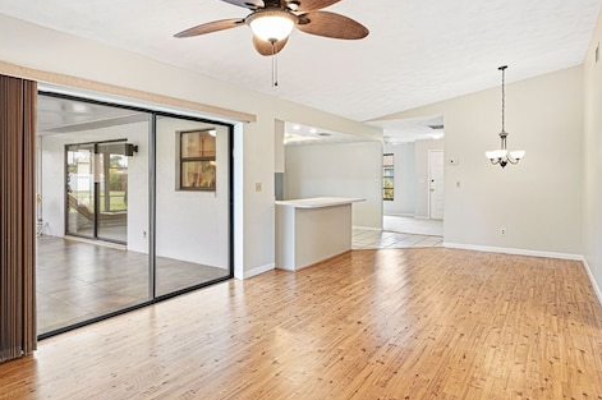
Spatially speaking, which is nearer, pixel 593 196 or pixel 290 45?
pixel 290 45

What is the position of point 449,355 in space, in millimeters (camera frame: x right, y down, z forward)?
(1100, 1159, 3079)

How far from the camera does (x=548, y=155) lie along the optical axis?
669 centimetres

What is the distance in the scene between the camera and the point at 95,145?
3.81 metres

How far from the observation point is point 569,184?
6.57 meters

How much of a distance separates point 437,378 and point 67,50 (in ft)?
12.1

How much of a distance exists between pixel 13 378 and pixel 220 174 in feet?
9.90

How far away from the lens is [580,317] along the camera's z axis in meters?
3.97

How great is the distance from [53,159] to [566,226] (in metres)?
7.33

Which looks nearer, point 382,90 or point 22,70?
point 22,70

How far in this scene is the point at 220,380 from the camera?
2.63 meters

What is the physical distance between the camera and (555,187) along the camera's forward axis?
668cm

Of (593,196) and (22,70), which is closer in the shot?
(22,70)

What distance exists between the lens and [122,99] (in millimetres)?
3471

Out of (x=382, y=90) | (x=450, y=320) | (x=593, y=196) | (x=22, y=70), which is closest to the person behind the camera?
(x=22, y=70)

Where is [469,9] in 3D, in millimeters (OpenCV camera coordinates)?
(1559, -1774, 3655)

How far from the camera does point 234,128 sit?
5.03 m

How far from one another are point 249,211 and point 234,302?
1302mm

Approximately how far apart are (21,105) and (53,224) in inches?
52.1

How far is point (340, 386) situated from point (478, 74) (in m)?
5.25

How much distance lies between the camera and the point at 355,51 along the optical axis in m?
4.32

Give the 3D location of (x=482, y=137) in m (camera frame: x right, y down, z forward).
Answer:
(3.23, -1.13, 7.17)

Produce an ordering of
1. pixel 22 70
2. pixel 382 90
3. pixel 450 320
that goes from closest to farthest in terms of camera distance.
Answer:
pixel 22 70 < pixel 450 320 < pixel 382 90
